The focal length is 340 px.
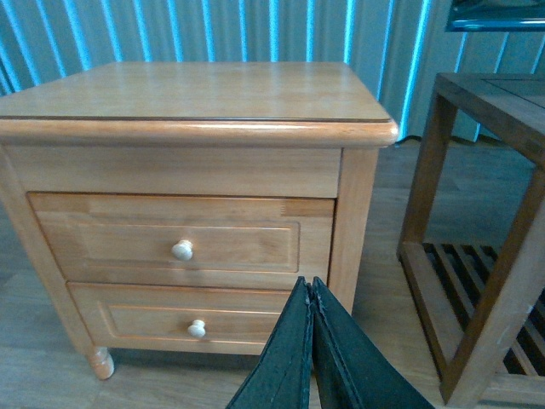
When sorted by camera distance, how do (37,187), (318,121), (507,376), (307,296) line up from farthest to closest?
(507,376) > (37,187) > (318,121) > (307,296)

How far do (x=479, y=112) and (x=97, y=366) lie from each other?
2.496ft

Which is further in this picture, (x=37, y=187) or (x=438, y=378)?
(x=438, y=378)

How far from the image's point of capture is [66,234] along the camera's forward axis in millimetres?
438

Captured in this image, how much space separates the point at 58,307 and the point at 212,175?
13.88 inches

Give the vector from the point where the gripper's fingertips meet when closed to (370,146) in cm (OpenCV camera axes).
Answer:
(9.0, -8.4, 24.1)

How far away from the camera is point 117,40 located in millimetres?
1476

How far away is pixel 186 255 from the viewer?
0.420 m

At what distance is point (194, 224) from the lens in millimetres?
415

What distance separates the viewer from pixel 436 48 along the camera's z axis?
1.383 m

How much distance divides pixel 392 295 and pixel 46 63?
69.51 inches

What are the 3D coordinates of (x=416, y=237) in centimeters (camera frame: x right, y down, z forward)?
(36.3, 7.3, 85.5)

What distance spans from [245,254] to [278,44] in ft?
4.137

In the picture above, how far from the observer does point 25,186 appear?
40.1 cm

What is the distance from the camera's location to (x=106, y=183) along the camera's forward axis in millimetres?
391

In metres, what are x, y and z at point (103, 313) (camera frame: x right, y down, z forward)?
(-0.261, 0.161, 0.518)

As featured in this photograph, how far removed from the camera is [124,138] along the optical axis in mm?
346

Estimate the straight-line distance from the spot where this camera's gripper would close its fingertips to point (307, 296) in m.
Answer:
0.013

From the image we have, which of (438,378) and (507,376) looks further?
(438,378)

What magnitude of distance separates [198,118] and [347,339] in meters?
0.307

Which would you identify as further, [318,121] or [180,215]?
[180,215]

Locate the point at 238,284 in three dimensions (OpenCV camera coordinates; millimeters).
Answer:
(-48, 104, 465)

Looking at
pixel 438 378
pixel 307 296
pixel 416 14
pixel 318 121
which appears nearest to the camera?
pixel 307 296

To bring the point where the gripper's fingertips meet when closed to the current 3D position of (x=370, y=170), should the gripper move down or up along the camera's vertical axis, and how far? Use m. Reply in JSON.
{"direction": "up", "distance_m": 0.063}

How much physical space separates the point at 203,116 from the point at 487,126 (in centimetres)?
39.3

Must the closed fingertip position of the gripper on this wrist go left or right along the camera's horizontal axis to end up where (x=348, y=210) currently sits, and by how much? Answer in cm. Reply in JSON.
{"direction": "right", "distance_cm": 7.9}

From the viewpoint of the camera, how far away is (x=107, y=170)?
381 millimetres
